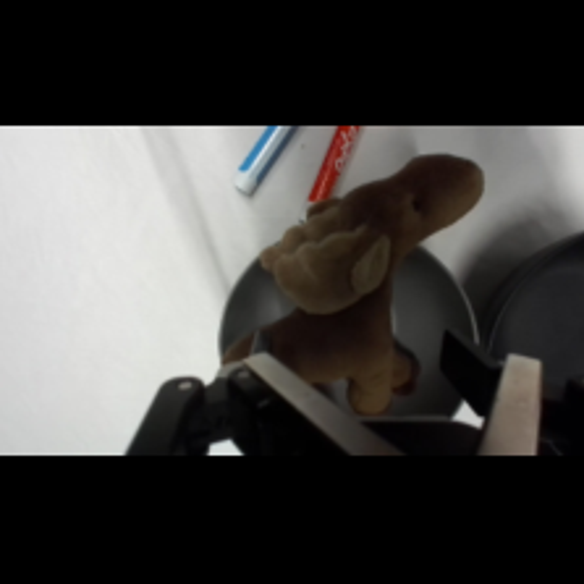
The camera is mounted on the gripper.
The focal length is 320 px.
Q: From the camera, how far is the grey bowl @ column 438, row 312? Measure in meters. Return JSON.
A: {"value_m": 0.224}
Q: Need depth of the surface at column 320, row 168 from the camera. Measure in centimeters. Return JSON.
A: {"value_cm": 23.8}
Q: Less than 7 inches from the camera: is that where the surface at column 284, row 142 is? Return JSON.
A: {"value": false}
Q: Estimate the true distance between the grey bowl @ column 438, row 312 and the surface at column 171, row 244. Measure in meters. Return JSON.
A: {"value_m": 0.223}
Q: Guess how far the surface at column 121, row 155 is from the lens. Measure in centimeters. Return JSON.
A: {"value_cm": 26.9}
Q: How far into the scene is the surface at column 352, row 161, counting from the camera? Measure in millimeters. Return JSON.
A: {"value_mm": 246}
